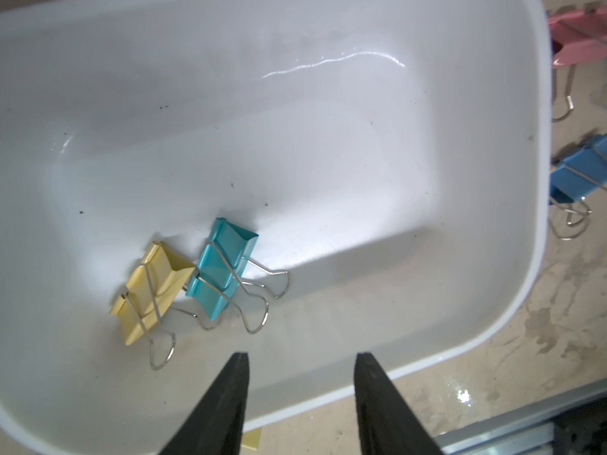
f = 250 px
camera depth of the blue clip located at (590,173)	17.3 centimeters.
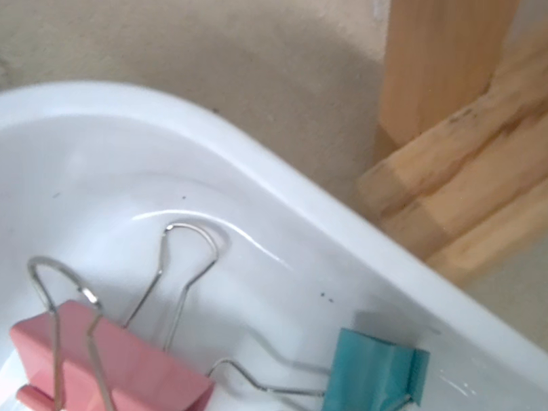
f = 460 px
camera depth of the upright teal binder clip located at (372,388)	11.7 centimeters.
